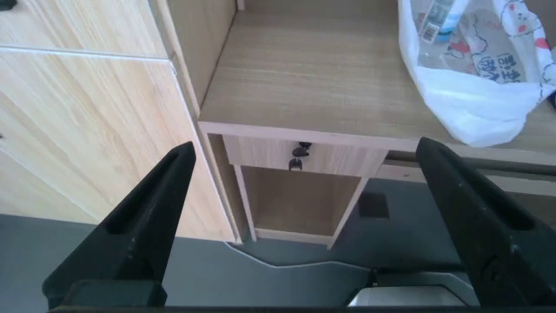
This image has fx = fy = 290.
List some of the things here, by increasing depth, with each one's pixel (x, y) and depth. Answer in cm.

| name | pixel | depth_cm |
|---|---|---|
| light wooden cabinet | [122, 27] | 33.2 |
| clear plastic bottle | [442, 17] | 47.3 |
| white plastic bag | [512, 67] | 50.5 |
| light wooden cabinet | [90, 128] | 50.8 |
| light wooden cabinet | [23, 192] | 83.4 |

